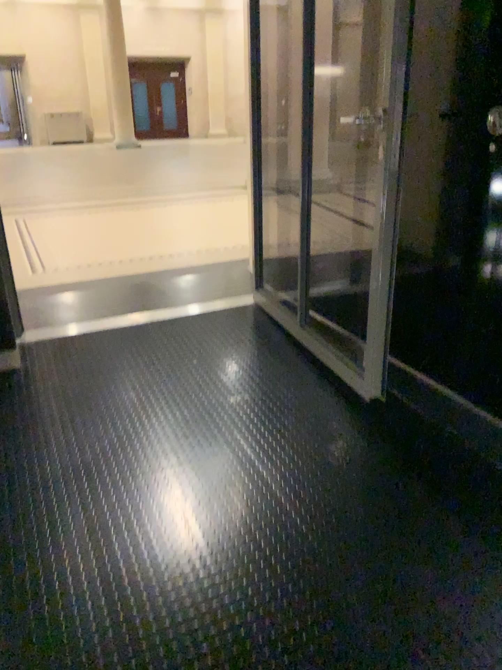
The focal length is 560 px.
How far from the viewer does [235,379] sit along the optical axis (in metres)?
2.53

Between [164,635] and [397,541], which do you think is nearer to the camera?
[164,635]

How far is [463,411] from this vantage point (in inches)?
82.1

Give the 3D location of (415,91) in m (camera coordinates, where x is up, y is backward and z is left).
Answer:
(0.82, -1.93, -0.57)

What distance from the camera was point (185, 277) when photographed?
3773 mm

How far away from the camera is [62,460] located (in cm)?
199

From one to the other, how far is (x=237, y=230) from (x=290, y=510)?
126 inches

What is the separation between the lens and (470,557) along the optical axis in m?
1.59

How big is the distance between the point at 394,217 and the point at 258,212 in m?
1.31

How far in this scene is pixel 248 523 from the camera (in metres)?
1.71

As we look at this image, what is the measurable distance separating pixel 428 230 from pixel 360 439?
824 mm

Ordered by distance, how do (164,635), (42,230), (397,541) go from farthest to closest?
(42,230) > (397,541) > (164,635)

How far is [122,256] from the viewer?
168 inches

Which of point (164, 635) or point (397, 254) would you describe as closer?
point (164, 635)

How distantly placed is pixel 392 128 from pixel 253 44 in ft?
4.91

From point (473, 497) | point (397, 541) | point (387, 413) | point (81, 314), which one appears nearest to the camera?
point (397, 541)

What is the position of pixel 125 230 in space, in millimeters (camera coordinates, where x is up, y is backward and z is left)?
(817, -4672, 1045)

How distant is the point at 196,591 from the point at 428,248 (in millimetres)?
1427

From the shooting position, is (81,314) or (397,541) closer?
(397,541)

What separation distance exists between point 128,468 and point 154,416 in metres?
0.34

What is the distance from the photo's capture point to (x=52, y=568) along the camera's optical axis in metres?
1.57

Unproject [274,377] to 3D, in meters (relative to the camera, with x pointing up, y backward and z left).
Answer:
(-0.23, -2.55, -0.11)

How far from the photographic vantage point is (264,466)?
6.46 feet
